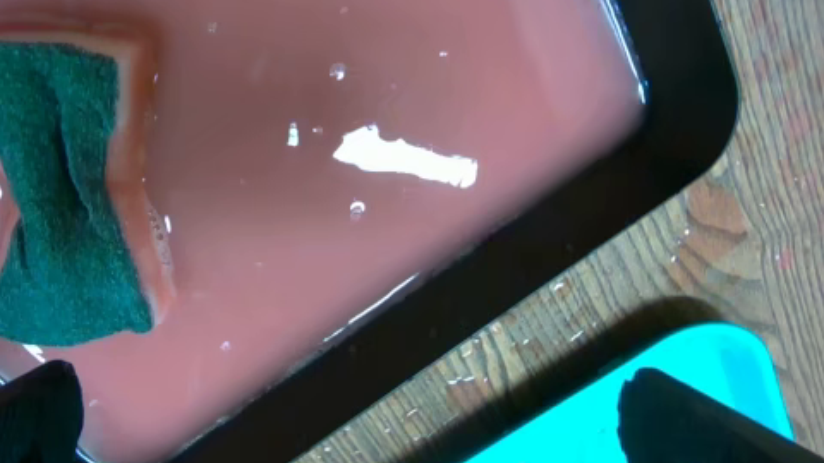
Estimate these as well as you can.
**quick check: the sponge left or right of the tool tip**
left

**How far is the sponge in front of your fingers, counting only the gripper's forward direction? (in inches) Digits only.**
3.0

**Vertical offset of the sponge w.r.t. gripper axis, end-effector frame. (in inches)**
up: 1.2

